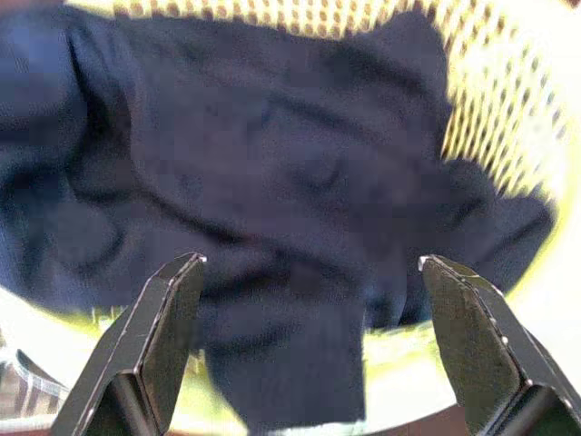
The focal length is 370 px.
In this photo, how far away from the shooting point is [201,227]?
16.0 cm

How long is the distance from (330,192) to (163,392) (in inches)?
5.40

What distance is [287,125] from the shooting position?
20.8 centimetres

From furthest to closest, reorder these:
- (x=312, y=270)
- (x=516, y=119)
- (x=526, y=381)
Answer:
(x=516, y=119) → (x=312, y=270) → (x=526, y=381)

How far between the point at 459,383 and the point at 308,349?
5.0 centimetres

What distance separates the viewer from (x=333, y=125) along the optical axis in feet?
0.69

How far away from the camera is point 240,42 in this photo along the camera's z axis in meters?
0.24

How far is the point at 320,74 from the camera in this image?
0.23m

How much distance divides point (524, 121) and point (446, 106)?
0.04 m

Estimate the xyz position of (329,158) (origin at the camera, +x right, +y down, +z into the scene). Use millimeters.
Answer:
(20, -30, 201)

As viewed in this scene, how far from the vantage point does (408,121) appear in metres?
0.22

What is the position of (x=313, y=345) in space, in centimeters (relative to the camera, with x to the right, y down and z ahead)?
(0.7, 4.3, 12.2)

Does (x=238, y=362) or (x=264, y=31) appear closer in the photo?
(x=238, y=362)

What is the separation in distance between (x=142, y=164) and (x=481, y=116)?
0.19 meters

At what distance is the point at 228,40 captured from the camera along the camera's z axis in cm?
23.5

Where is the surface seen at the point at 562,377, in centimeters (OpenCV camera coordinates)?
(4.6, 2.8, 6.3)

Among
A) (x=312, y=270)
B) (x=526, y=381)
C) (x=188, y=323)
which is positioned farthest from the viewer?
(x=312, y=270)

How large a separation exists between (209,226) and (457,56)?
184 mm

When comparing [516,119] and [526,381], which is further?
[516,119]

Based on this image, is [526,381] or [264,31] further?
[264,31]

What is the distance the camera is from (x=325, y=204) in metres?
0.19

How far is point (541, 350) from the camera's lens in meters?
0.07

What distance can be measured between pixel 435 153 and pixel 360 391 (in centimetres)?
14.9
